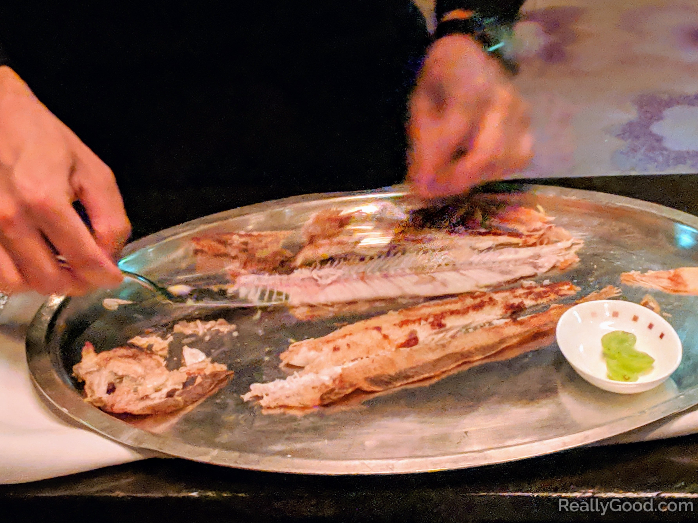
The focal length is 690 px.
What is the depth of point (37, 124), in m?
0.46
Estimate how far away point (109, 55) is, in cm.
59.2
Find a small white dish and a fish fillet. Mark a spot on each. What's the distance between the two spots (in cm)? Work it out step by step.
Small white dish: at (610, 319), depth ≈ 47.3 cm
Fish fillet: at (405, 360), depth ≈ 46.8 cm
Difference in the image plane ≈ 14.4 cm
Depth difference = 47.3 - 46.8 = 0.5 cm
Total distance = √(difference in the image plane² + depth difference²) = √(14.4² + 0.5²) = 14.4 cm
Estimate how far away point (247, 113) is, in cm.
64.7
